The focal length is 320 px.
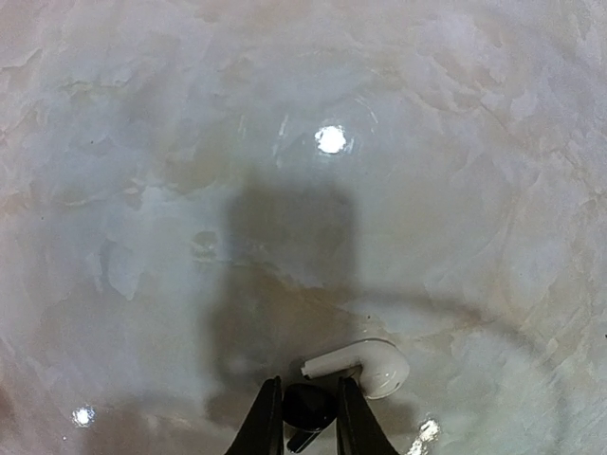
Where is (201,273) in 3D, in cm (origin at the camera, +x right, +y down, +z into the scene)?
(-3.1, 1.4, 9.4)

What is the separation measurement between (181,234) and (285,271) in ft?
0.11

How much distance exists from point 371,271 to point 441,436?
2.97 inches

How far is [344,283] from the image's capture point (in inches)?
3.66

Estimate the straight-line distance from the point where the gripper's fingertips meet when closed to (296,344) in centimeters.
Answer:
1.7

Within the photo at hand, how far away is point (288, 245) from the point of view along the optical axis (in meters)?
0.09

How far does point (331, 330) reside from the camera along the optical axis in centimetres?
9.5

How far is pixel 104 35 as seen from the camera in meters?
0.09

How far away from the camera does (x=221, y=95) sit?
88 millimetres

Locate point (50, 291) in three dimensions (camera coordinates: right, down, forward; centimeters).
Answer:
(-9.8, 2.5, 9.6)

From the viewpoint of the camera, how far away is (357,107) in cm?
8.8

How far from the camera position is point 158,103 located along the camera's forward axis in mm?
89

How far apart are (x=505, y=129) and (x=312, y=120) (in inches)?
2.46

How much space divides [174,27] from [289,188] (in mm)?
66

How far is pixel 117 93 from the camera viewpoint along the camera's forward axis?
0.09 m

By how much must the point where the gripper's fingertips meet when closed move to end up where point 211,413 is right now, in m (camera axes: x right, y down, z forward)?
(-0.035, 0.014, 0.006)

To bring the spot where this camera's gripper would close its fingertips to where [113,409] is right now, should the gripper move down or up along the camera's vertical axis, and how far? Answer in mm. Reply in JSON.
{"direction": "down", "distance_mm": 22}

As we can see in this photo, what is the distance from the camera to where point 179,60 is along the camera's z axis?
87 millimetres

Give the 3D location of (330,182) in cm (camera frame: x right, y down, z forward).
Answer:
(0.7, -1.2, 9.0)

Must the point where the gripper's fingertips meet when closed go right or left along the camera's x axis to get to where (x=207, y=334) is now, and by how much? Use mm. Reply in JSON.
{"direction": "left", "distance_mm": 32}

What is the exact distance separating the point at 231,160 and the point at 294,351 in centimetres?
6.0

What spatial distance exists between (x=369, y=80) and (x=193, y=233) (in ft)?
0.23
